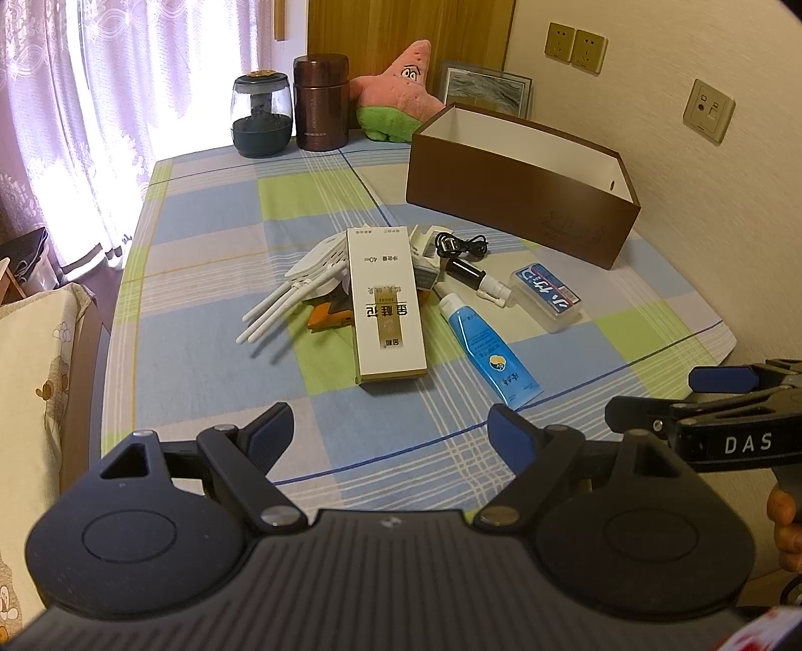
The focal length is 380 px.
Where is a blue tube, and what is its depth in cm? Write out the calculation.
Pixel: (491, 355)
Endpoints: (443, 297), (528, 402)
Size in the image = sqrt((528 - 443)^2 + (402 - 297)^2) = 135 px
Real size ≈ 13.9 cm
Distance = focal length * real size / size in the image = 380 * 13.9 / 135 = 39.1 cm
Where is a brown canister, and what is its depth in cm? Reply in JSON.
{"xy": [321, 75], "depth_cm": 57.7}
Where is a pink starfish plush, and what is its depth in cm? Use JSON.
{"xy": [394, 102], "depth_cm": 64.8}
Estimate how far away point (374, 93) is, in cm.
65.3
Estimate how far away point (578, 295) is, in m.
0.45
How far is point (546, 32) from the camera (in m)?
0.60
